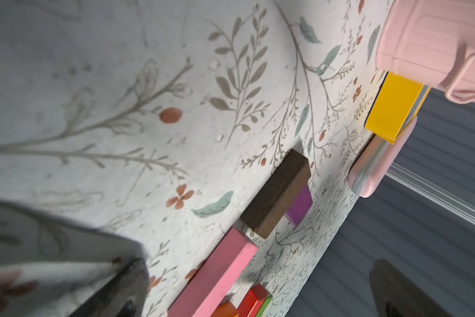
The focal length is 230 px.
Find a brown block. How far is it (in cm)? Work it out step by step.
Location: (274, 199)
Endpoints: (252, 229), (305, 157)
Span in pixels = √((305 − 252)² + (229 − 157)²) = 89 px
Physical span ≈ 5.8 cm
Depth = focal length × physical span / span in pixels = 230 × 5.8 / 89 = 15.0 cm
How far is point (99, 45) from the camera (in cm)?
5.4
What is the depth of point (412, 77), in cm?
21.0
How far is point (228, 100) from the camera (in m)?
0.095
